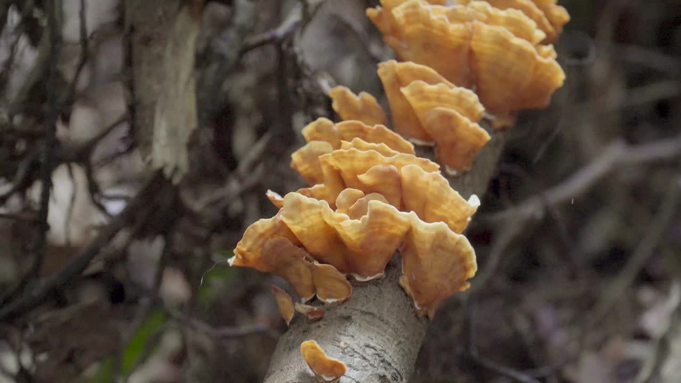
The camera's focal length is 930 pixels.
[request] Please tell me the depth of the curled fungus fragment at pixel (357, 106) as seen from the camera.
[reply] about 329 millimeters
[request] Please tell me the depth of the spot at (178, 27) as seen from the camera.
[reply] about 372 millimeters
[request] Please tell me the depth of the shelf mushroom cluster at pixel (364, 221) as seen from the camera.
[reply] about 256 millimeters
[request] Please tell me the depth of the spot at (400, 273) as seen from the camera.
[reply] about 285 millimeters
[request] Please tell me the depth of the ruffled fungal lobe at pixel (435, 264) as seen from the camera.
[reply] about 271 millimeters
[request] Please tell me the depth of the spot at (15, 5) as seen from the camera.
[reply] about 367 millimeters
